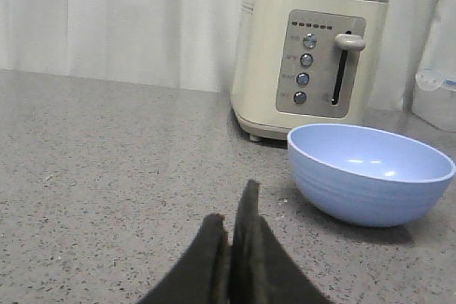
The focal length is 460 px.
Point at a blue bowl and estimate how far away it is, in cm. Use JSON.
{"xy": [372, 178], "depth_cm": 31.7}
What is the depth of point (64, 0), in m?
0.707
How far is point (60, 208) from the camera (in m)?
0.339
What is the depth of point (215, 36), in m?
0.745
